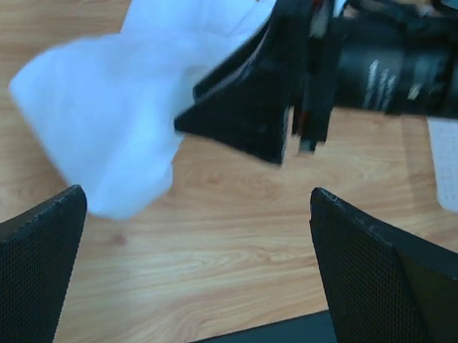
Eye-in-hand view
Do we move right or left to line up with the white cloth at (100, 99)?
Left.

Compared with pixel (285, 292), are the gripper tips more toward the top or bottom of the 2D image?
The gripper tips are closer to the top edge than pixel (285, 292).

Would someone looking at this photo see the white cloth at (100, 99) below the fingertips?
No.

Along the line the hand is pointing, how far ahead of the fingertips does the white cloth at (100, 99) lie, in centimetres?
13.2 cm or so.

